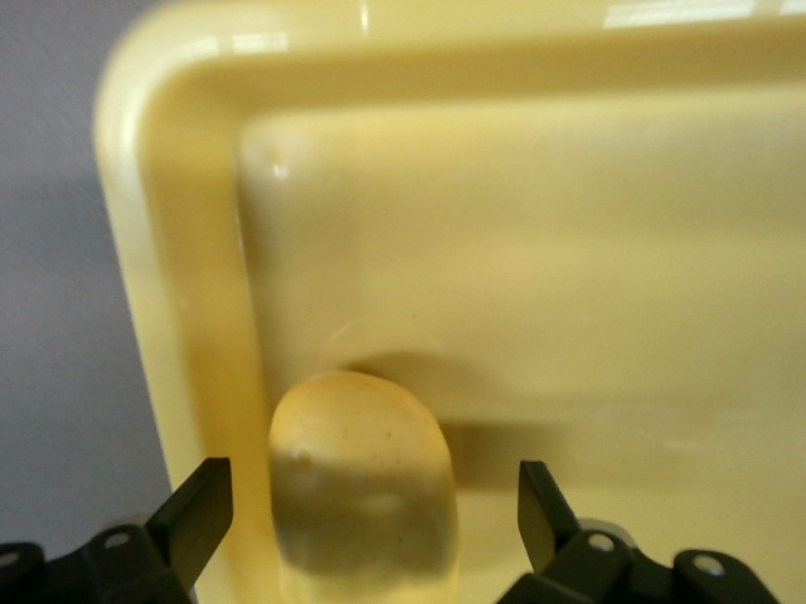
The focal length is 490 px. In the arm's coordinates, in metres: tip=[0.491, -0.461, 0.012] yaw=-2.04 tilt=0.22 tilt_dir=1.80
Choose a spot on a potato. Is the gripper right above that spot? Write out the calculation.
Potato: at (364, 486)
Spot straight below the gripper: (376, 491)
Gap right in the picture ≈ 0.001 m
Gap up in the picture ≈ 0.014 m
Picture right, in the arm's axes = (cos(yaw), sin(yaw)) = (cos(-2.04), sin(-2.04)) = (-0.452, -0.892)
Picture up, in the arm's axes = (-sin(yaw), cos(yaw)) = (0.892, -0.452)
Move = gap right · picture right + gap up · picture up = 0.001 · (-0.452, -0.892) + 0.014 · (0.892, -0.452) = (0.012, -0.007) m
Goal = tip + move = (0.491, -0.461) + (0.012, -0.007) = (0.503, -0.468) m
Distance to move = √(0.012² + (-0.007)²) = 0.014 m
Lined up (within 0.02 m)? 0.014 < 0.02, so yes
